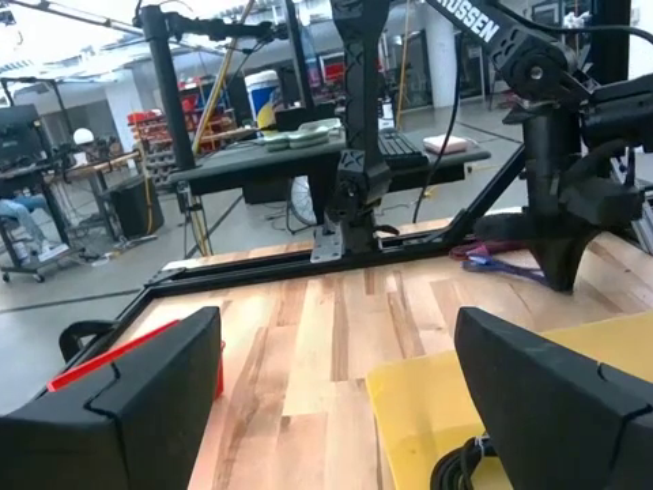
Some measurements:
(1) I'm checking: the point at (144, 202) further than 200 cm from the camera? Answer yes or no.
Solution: Yes.
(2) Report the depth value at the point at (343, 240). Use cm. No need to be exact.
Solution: It's about 70 cm away.
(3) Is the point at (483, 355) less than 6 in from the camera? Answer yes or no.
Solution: Yes.
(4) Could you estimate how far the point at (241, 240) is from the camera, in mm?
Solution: The depth is 3164 mm.
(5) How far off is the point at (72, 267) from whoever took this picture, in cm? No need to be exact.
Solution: I'd say 371 cm.
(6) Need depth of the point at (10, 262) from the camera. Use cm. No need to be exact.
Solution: Maybe 371 cm.
